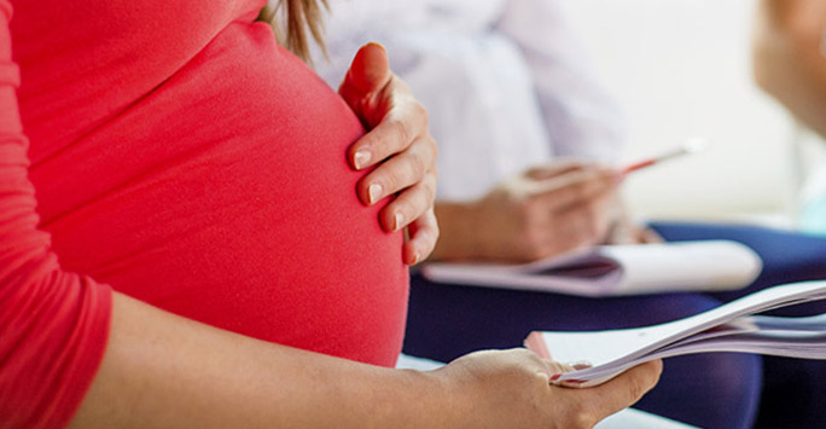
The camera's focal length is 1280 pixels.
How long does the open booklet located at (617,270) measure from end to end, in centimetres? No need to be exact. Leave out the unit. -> 26
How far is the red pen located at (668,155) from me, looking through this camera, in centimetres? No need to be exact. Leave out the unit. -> 104
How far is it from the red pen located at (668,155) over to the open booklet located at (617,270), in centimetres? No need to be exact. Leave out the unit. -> 13
